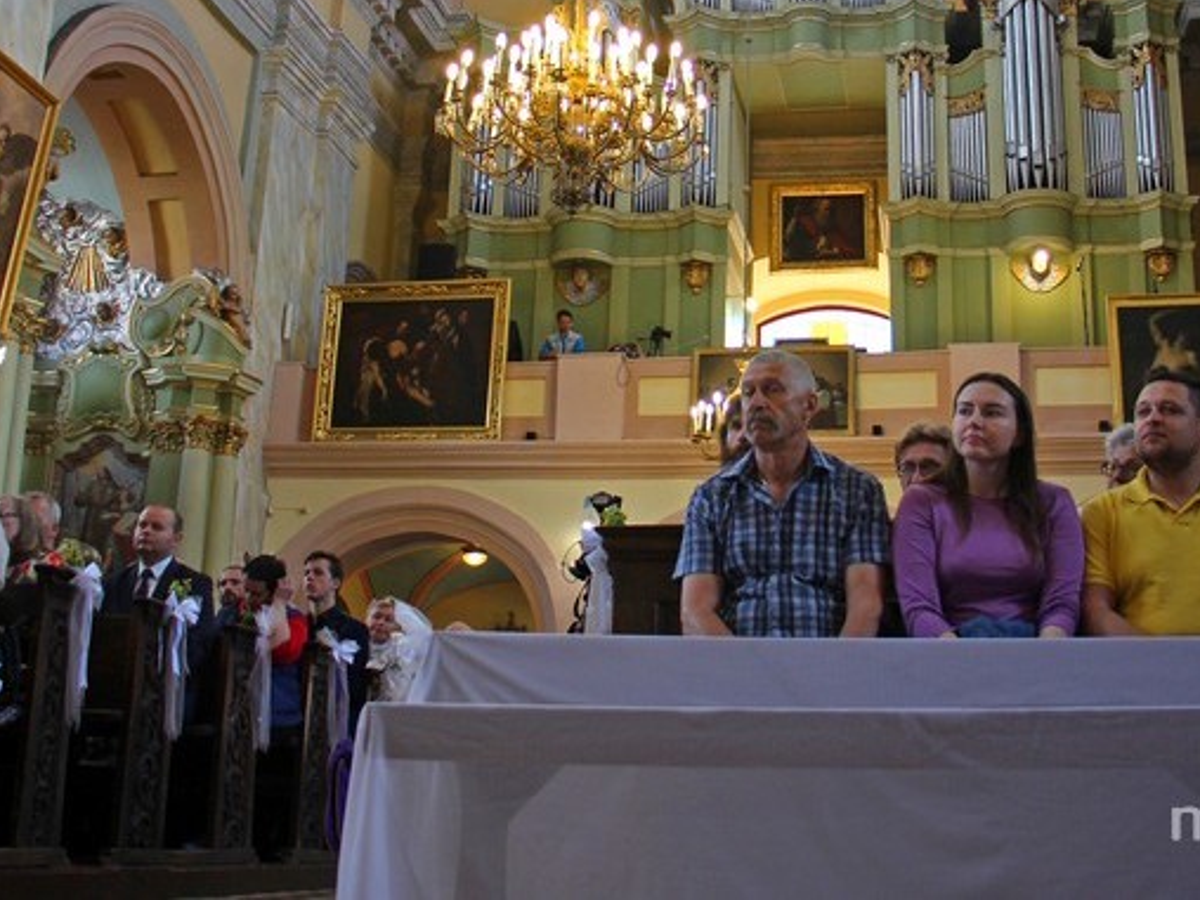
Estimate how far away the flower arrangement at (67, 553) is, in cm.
871.1
